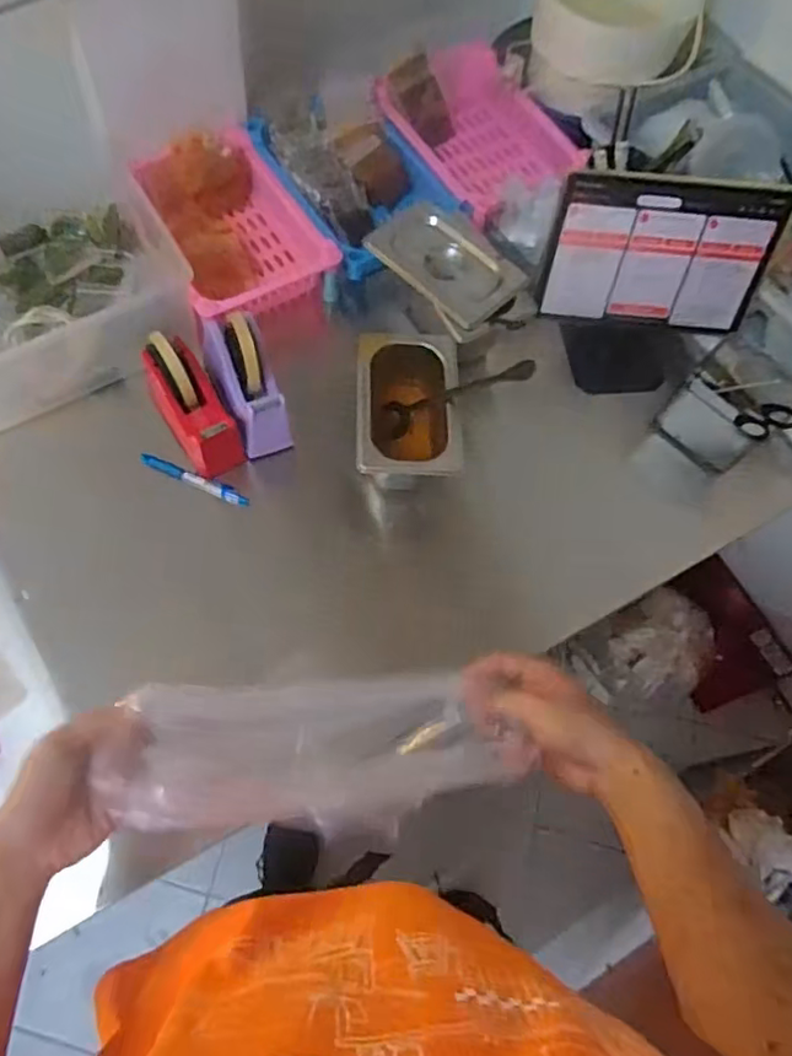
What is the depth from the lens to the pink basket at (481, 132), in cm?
97.8
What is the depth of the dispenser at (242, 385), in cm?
79.3
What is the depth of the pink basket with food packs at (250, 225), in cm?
92.9
